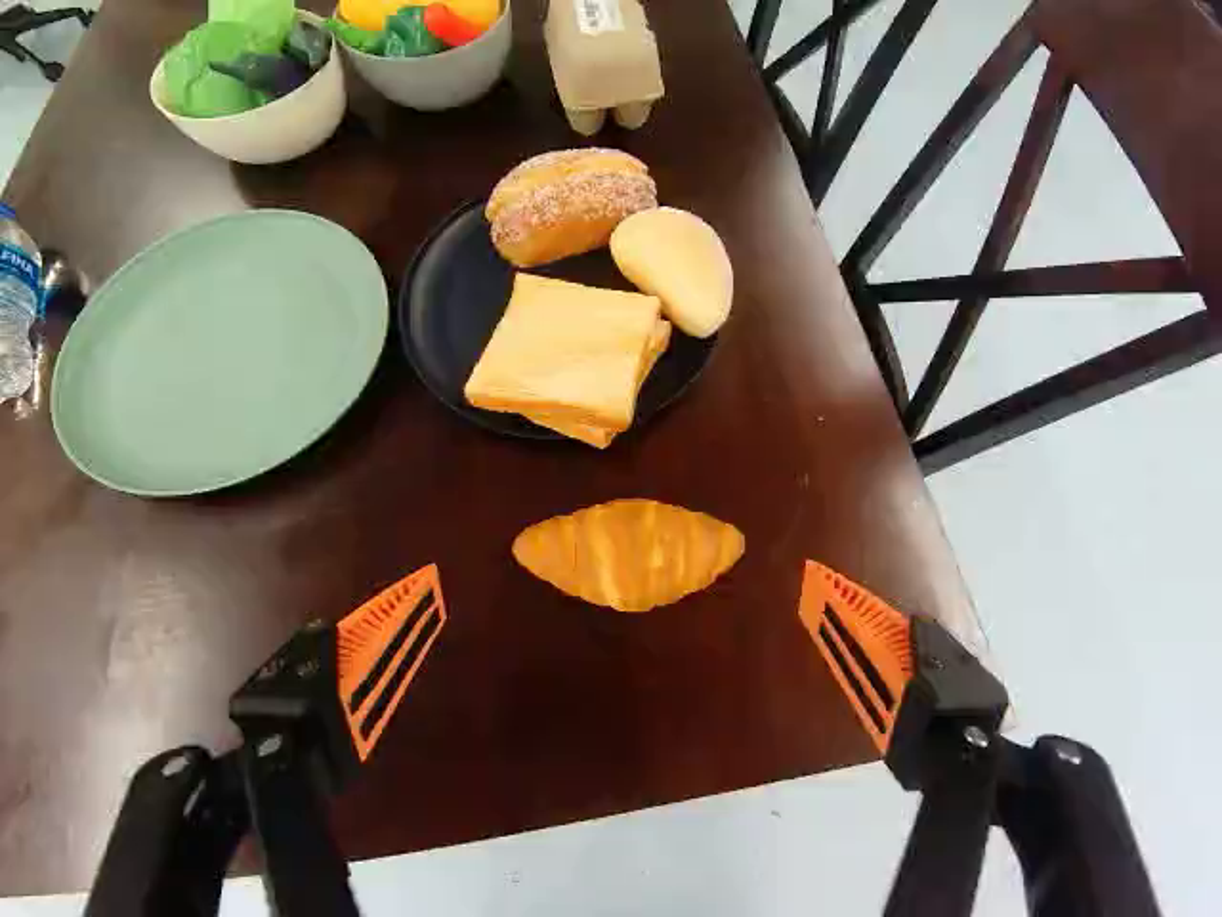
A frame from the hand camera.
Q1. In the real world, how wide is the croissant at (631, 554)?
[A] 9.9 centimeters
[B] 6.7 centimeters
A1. [B] 6.7 centimeters

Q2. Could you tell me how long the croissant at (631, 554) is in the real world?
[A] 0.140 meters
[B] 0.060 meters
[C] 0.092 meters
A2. [A] 0.140 meters

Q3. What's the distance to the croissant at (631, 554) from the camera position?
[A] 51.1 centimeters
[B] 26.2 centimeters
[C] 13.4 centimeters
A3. [B] 26.2 centimeters

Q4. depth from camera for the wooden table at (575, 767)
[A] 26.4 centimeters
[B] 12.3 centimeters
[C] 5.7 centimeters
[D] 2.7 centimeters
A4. [A] 26.4 centimeters

